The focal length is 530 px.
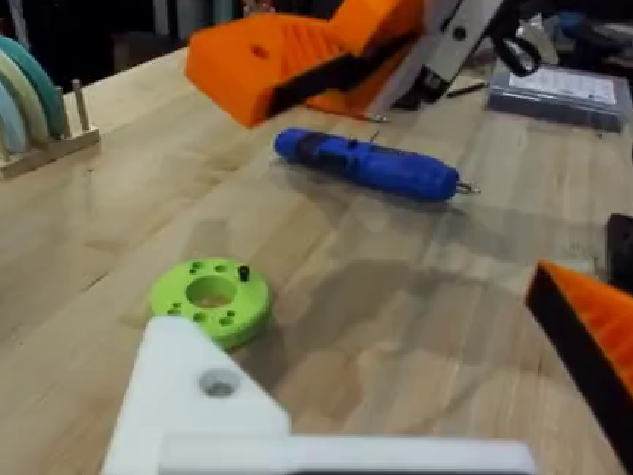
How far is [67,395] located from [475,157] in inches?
21.21

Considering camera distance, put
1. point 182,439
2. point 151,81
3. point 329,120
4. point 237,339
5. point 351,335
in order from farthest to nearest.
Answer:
point 151,81 → point 329,120 → point 351,335 → point 237,339 → point 182,439

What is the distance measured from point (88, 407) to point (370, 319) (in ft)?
0.692

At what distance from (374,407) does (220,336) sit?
11.3 cm

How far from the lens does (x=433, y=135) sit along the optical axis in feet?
2.386

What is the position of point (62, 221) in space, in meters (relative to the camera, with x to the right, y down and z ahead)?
(-0.239, -0.015, 0.488)

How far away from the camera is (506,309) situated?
1.453ft

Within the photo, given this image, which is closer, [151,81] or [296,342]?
[296,342]

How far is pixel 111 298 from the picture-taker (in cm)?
40.8

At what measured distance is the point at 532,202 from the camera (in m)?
0.595

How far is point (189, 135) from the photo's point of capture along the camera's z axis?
0.665 m

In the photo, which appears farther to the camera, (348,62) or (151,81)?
(151,81)

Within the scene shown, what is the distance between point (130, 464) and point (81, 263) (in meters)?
0.363

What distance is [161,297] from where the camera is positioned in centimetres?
38.7

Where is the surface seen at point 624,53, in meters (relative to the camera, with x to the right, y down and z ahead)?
(0.732, -0.438, 1.320)

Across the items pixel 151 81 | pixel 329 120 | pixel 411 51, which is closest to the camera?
pixel 411 51

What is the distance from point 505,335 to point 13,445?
1.131 feet

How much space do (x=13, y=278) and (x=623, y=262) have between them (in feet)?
1.660

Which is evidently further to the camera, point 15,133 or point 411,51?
point 15,133

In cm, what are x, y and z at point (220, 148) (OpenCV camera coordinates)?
(-11.7, -10.8, 64.1)

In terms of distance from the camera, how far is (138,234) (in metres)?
0.481

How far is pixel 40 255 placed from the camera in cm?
44.4

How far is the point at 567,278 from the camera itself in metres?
0.181
